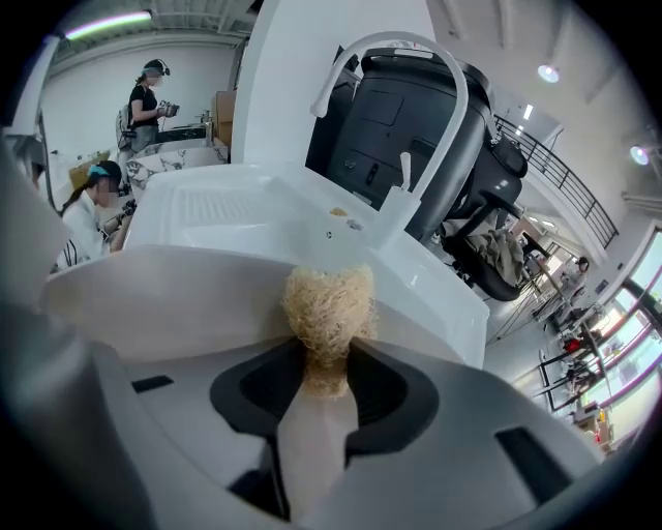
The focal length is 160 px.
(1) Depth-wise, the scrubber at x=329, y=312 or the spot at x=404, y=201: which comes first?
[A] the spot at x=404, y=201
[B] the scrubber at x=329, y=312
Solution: B
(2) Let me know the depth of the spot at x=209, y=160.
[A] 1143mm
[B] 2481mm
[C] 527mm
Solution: C
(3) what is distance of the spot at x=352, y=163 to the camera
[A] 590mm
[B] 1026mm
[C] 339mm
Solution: A
